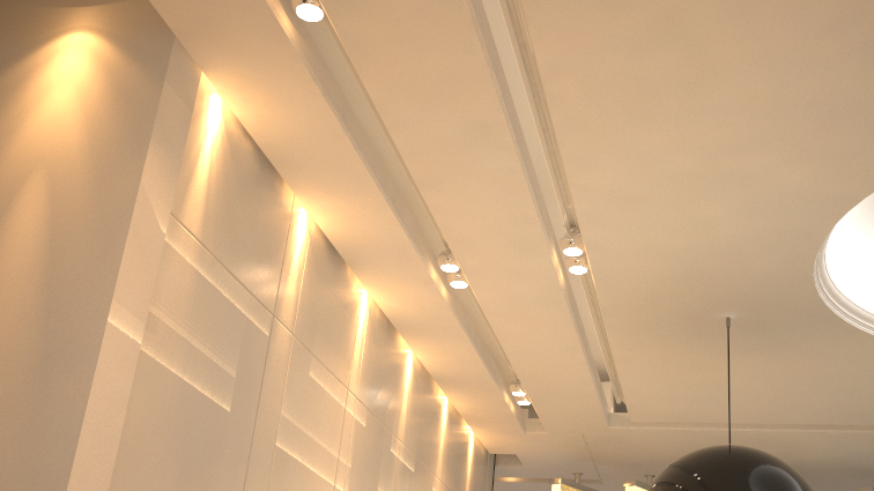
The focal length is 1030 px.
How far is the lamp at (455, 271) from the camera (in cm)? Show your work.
Opposite edges: (443, 250), (466, 288)
Actual span ≈ 18.5 cm
Span in pixels = √((466 − 443)² + (288 − 250)²) = 44 px
Distance = focal length × actual span ÷ span in pixels = 1030 × 18.5 ÷ 44 = 433.1 cm
